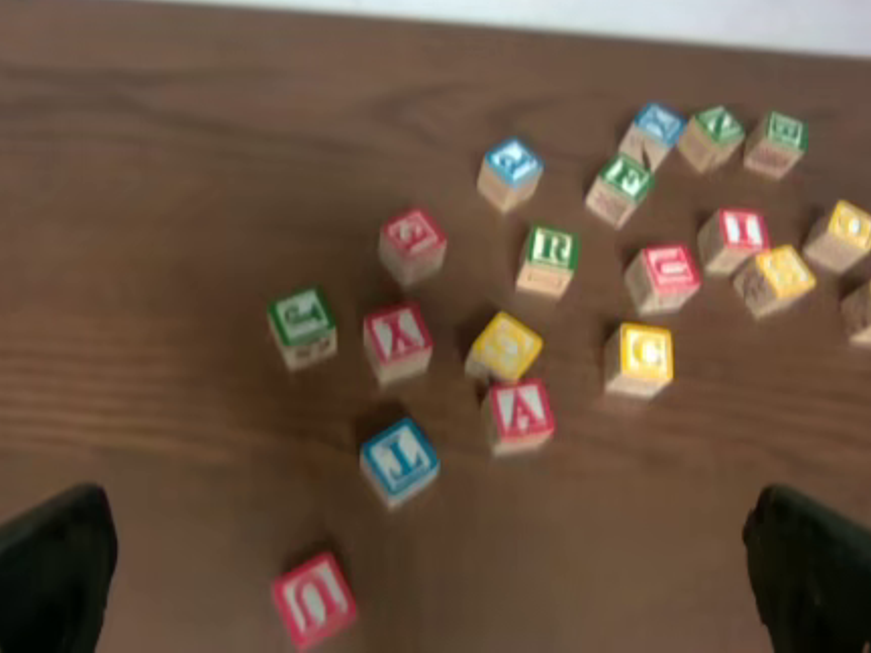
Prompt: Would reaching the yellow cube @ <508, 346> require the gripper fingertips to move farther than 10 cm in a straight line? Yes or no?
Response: Yes

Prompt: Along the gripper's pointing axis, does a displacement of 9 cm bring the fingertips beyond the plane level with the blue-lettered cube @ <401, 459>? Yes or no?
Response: No

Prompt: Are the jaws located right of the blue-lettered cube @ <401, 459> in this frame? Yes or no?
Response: Yes

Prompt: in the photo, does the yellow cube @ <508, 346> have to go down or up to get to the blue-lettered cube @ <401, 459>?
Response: down

